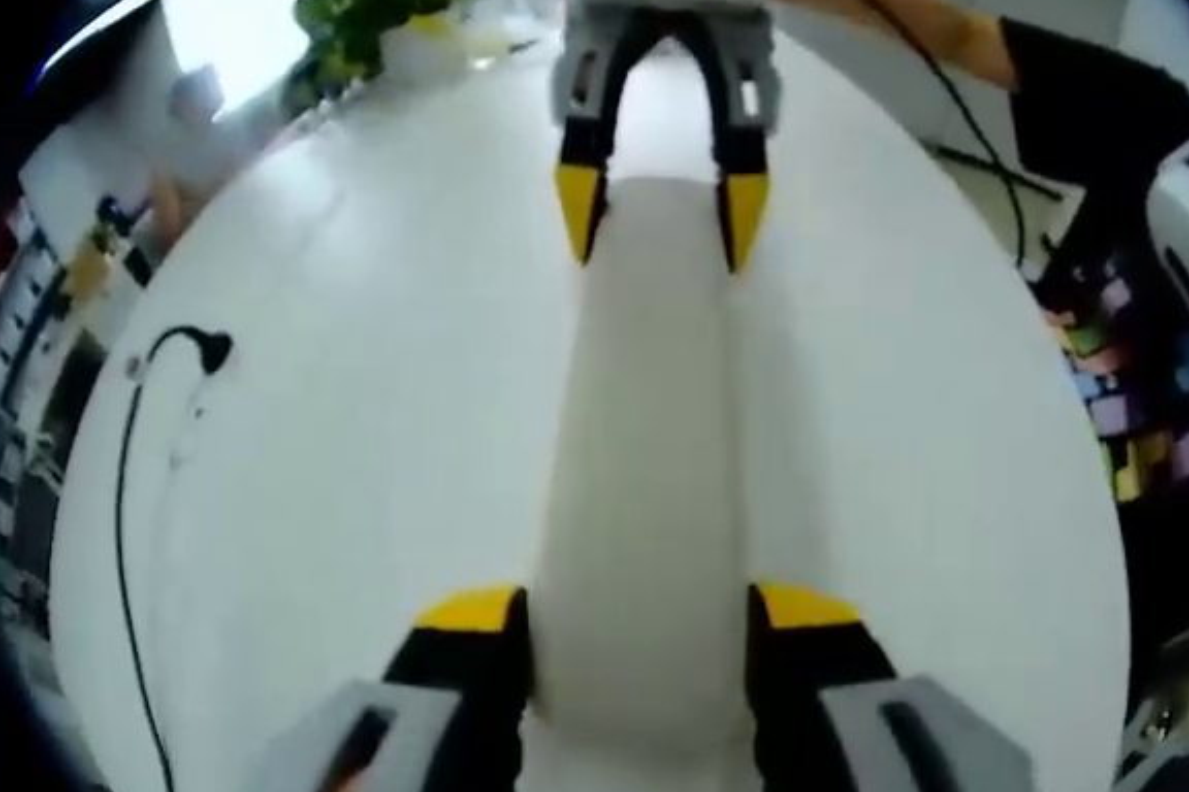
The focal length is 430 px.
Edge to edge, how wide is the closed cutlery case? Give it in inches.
2.1
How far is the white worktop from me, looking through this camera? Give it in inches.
6.8
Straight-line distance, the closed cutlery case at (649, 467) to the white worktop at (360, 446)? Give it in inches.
5.7
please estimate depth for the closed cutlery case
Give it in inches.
4.7
